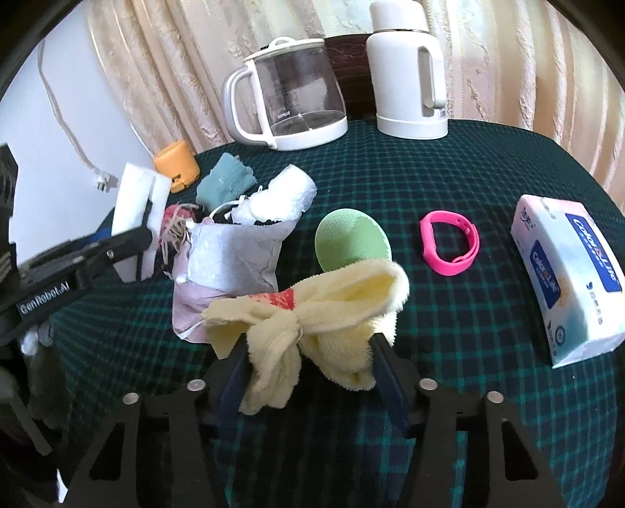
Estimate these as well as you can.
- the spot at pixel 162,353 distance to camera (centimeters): 17
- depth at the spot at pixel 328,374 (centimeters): 12
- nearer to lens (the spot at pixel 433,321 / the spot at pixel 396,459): spot at pixel 396,459
